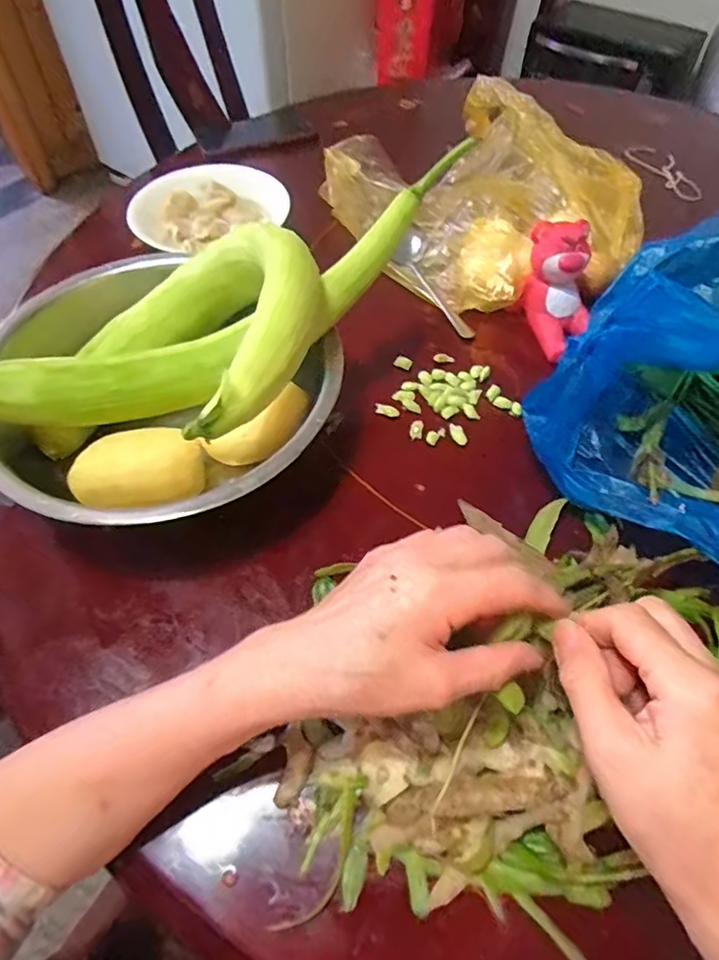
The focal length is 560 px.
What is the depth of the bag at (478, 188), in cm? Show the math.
Opposite edges: (324, 151), (641, 243)
True span: about 37.7 cm
Span in the image = sqrt((641 - 324)^2 + (243 - 151)^2) = 330 px
Depth = focal length * true span / span in the image = 560 * 37.7 / 330 = 64.0 cm
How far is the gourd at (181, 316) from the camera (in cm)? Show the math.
Opposite edges: (100, 358), (269, 223)
True span: about 16.5 cm
Span in the image = sqrt((269 - 100)^2 + (358 - 223)^2) = 216 px
Depth = focal length * true span / span in the image = 560 * 16.5 / 216 = 42.8 cm
